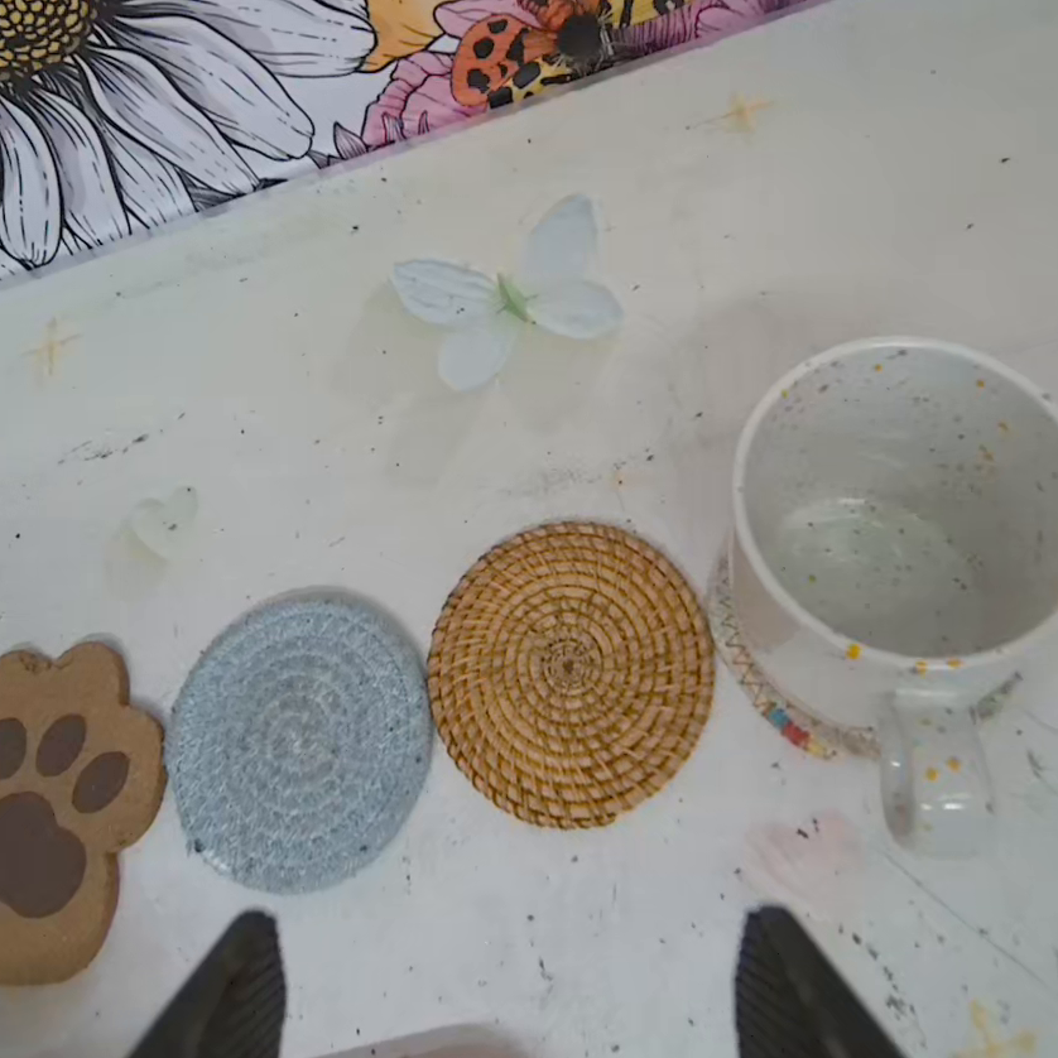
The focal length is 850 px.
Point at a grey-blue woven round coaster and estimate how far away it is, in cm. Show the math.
Location: (299, 719)
Edges: (167, 763), (431, 725)
Size in pixels = √((431 - 167)² + (763 - 725)²) = 267 px
Physical size ≈ 10.6 cm
Distance = focal length · physical size / size in pixels = 850 · 10.6 / 267 = 33.7 cm
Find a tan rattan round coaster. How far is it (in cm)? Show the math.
Location: (570, 644)
Edges: (475, 784), (667, 560)
Size in pixels = √((667 - 475)² + (784 - 560)²) = 295 px
Physical size ≈ 10.5 cm
Distance = focal length · physical size / size in pixels = 850 · 10.5 / 295 = 30.3 cm
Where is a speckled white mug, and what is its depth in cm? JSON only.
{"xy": [914, 471], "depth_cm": 28.4}
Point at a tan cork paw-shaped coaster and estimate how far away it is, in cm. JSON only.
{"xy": [30, 787], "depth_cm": 33.7}
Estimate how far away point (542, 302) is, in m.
0.396
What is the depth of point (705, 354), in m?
0.367
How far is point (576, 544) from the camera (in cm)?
33.8
